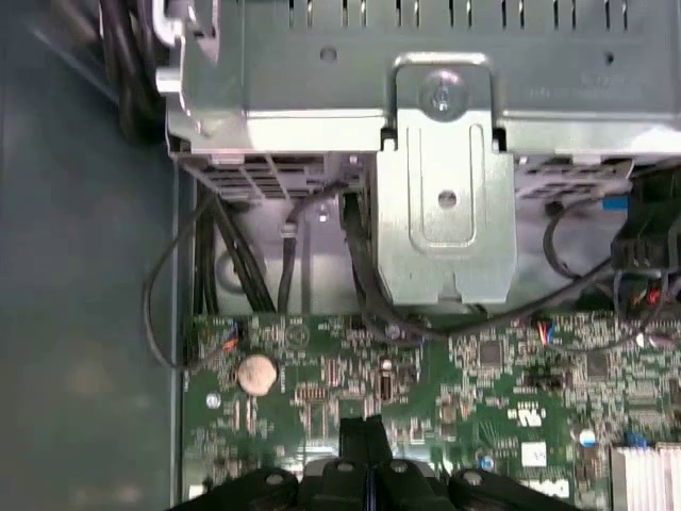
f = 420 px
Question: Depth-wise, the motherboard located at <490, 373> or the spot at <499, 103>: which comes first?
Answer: spot at <499, 103>

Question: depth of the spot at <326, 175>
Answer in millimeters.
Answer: 181

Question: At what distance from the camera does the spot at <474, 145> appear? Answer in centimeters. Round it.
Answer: 15

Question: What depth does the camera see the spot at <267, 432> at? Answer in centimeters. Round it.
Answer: 22

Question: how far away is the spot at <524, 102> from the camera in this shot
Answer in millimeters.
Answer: 148

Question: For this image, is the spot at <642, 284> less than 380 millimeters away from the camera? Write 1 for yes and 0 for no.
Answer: 1

